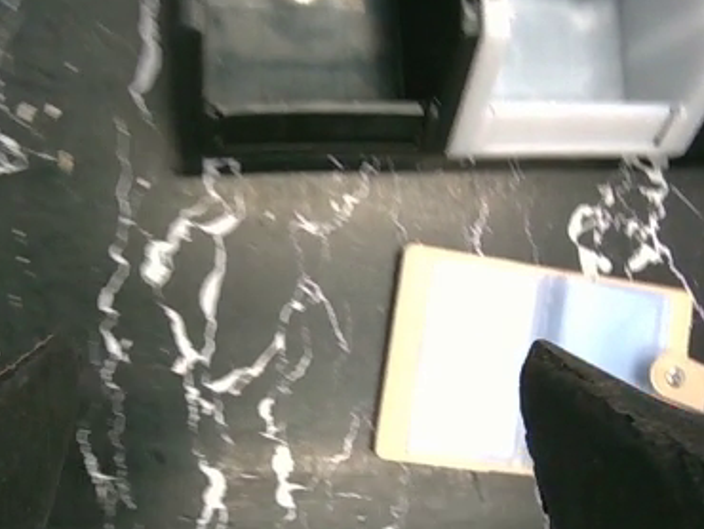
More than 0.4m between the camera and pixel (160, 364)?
No.
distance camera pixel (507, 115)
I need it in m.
About 0.336m.
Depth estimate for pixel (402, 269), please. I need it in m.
0.366m or so.
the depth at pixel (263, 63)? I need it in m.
Roughly 0.359m from the viewpoint.
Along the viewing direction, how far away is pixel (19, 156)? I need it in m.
Roughly 0.334m.
